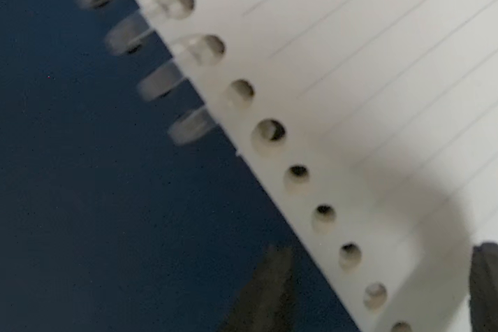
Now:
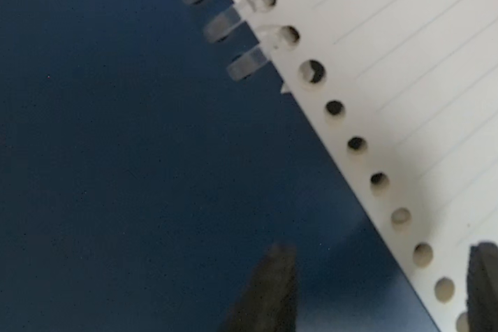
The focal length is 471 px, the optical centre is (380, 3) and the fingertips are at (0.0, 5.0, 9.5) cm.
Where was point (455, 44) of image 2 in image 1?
[434, 89]
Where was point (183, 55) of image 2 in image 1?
[117, 117]
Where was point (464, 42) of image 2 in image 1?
[443, 86]
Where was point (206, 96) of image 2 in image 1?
[147, 163]
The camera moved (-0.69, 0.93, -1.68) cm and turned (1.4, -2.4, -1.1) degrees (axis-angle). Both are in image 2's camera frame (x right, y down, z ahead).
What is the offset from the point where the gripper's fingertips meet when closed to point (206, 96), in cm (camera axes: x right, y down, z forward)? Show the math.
Match in image 1: (147, 163)
Lens distortion: small
With the camera's turn undone = (147, 163) rotated by (-1.4, 2.4, 1.1) degrees = (166, 168)
Disparity in y = 168 - 96 = 72 px
Pixels from centre = 168 - 3 = 165 px
Depth = (focal length × move down - pixels from centre × move ahead) / disparity = (471 × 0.93 - 165 × (-1.68)) / 72 = (438.03 - (-277.2)) / 72 = 715.23 / 72 = 9.9 cm
Right of the camera ≈ -3.7 cm
Down from the camera ≈ 1.8 cm
Offset = (right, down, depth) - fingertips = (-3.7, 1.8, 9.9) - (0.0, 5.0, 9.5) = (-3.7, -3.2, 0.4) cm
Between the fingers? no
